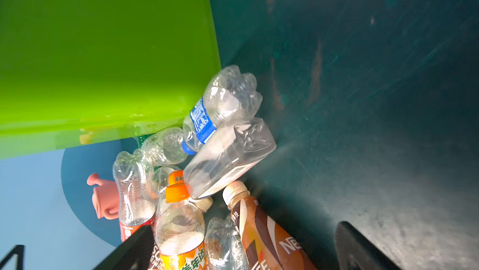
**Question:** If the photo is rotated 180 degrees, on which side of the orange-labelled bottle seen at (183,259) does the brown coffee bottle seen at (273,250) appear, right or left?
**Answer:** left

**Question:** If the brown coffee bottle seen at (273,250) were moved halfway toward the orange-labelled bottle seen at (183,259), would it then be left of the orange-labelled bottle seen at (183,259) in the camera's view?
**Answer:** no

